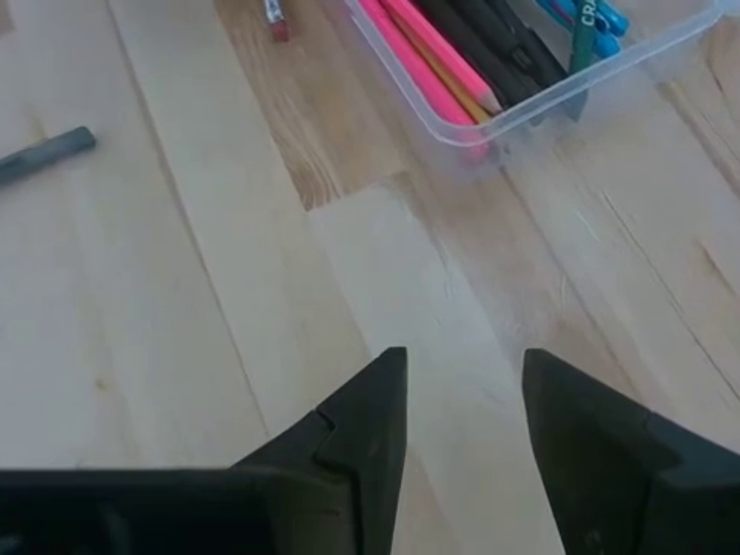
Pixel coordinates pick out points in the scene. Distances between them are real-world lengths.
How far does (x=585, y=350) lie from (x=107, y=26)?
254mm

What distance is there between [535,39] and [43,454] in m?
0.243

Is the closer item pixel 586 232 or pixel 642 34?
pixel 586 232

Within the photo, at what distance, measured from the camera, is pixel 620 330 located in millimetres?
174

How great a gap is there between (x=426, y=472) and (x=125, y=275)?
136 millimetres

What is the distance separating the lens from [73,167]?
222 millimetres

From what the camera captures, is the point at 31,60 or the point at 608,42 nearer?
the point at 608,42

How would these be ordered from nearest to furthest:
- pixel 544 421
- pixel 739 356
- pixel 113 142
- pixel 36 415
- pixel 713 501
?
pixel 713 501, pixel 544 421, pixel 739 356, pixel 36 415, pixel 113 142

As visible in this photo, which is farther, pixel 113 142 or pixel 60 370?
pixel 113 142

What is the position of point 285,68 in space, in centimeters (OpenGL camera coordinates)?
(-3.6, 9.2, -22.6)

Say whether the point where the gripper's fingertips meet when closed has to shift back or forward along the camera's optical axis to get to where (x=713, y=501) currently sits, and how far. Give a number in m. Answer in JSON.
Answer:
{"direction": "back", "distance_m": 0.063}

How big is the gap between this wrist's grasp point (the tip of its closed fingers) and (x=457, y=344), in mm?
74

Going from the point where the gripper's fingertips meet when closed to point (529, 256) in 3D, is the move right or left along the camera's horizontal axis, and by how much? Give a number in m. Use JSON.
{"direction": "right", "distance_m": 0.040}

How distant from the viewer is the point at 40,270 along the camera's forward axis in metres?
0.209

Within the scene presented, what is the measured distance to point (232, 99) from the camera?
22.4 centimetres

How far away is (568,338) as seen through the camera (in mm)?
176

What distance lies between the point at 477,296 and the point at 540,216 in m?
0.041

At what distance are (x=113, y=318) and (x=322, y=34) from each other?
5.87 inches

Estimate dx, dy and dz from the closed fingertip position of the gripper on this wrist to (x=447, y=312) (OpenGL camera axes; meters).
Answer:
(0.008, 0.007, -0.077)

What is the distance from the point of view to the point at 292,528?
3.8 centimetres

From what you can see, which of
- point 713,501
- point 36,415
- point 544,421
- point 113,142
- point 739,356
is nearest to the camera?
point 713,501

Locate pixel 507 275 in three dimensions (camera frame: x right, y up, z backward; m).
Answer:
(0.052, 0.001, -0.186)

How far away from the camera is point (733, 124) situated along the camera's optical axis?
19.3 cm

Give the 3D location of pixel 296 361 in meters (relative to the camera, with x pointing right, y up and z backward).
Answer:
(-0.026, -0.031, -0.186)

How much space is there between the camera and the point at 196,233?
0.676 ft

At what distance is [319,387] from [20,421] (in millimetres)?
108

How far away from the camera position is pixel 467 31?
20.2 cm
